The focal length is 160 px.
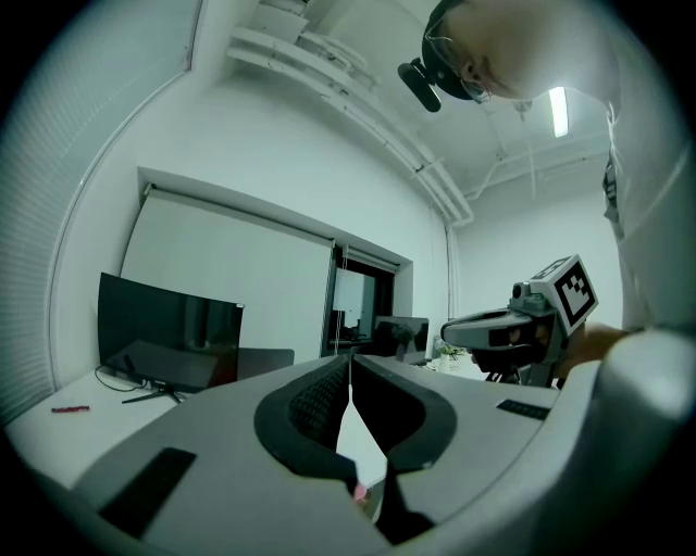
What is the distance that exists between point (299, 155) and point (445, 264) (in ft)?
7.855

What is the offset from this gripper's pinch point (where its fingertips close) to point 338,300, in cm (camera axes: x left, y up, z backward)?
(8.3, -14.5, -132.0)

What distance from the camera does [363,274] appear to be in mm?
1646

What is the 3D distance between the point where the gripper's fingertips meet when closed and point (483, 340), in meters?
0.135

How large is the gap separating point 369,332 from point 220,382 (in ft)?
4.457

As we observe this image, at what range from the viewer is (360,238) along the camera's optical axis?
129.3cm

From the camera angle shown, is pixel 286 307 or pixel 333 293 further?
pixel 333 293

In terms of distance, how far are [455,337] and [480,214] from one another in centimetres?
332.5

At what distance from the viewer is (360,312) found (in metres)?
1.582

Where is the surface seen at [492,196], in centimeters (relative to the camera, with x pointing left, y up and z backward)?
(-255.3, 144.7, -216.6)

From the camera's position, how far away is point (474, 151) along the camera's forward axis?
1807 millimetres

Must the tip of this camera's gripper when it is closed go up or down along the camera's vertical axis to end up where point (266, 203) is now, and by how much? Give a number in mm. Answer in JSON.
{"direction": "up", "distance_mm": 498}

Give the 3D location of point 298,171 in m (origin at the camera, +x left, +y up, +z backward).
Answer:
(0.341, 0.751, -1.011)

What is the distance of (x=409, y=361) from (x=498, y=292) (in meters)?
2.044

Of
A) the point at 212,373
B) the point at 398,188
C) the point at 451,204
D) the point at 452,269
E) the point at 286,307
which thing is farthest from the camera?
the point at 452,269

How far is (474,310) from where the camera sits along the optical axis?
2226mm

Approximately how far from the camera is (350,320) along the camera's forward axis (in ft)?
4.905

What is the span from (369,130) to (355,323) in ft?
6.061

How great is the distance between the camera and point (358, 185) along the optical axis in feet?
4.441

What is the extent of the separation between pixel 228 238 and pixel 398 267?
64.44 inches

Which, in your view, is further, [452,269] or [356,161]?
[452,269]

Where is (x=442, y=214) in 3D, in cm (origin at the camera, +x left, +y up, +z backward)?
(-161.9, 108.5, -248.6)

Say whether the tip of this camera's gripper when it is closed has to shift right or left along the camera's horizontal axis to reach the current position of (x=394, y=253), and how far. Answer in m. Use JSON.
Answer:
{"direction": "right", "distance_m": 0.449}

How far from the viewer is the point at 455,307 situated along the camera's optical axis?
89.60 inches

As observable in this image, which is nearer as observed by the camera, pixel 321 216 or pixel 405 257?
pixel 321 216

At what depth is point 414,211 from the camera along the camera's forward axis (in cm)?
191.8

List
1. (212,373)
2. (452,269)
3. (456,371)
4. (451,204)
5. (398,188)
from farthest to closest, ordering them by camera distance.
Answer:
(452,269)
(451,204)
(398,188)
(456,371)
(212,373)
